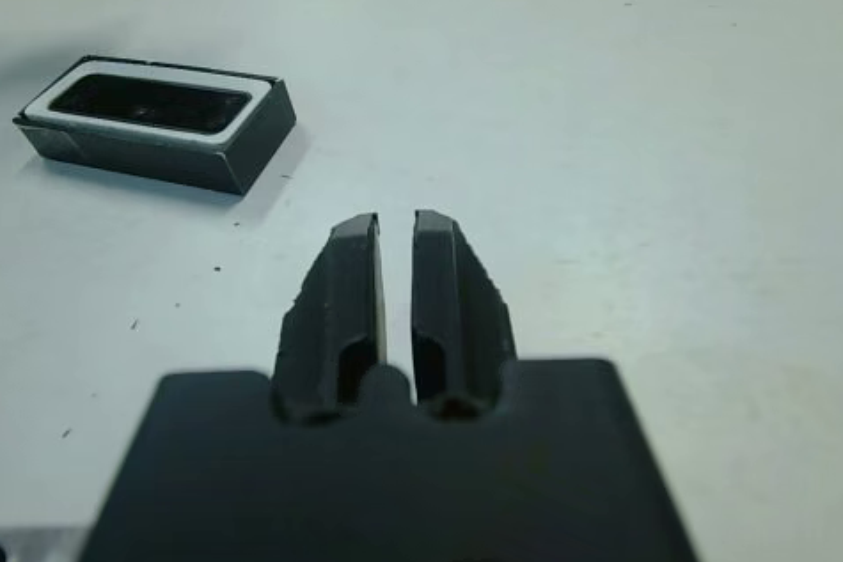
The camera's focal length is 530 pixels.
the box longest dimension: 109 mm
